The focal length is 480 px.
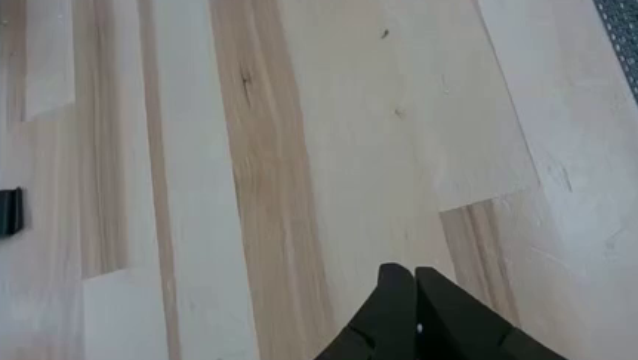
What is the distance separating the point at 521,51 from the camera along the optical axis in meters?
0.208

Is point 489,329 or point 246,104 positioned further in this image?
point 246,104

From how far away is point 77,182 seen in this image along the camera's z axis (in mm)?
264

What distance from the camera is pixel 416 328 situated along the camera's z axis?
77 millimetres

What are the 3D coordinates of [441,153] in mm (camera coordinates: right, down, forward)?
(54, -12, 207)

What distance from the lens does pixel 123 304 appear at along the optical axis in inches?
9.31

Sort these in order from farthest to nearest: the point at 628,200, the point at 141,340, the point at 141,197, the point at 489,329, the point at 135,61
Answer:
the point at 135,61 > the point at 141,197 > the point at 141,340 > the point at 628,200 > the point at 489,329

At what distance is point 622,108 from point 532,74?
3.9 cm

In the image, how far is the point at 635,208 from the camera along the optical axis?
0.176m

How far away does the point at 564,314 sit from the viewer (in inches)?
6.87

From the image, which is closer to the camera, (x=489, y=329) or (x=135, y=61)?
(x=489, y=329)

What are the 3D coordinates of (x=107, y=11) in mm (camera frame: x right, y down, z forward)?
(-119, -95, 291)

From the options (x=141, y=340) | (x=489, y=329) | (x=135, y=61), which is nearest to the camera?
(x=489, y=329)

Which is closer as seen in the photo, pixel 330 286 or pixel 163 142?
pixel 330 286

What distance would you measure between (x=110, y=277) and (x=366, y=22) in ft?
0.573

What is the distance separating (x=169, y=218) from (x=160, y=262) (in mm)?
21

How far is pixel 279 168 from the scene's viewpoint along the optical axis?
22.9 cm

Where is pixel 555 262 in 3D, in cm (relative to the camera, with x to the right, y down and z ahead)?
(9.4, 3.3, 18.0)

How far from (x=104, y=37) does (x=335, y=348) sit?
0.270 meters

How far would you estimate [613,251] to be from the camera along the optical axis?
175 millimetres

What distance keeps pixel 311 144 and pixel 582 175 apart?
0.118m

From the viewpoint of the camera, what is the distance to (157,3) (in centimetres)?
28.1

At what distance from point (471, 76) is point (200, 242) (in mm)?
146
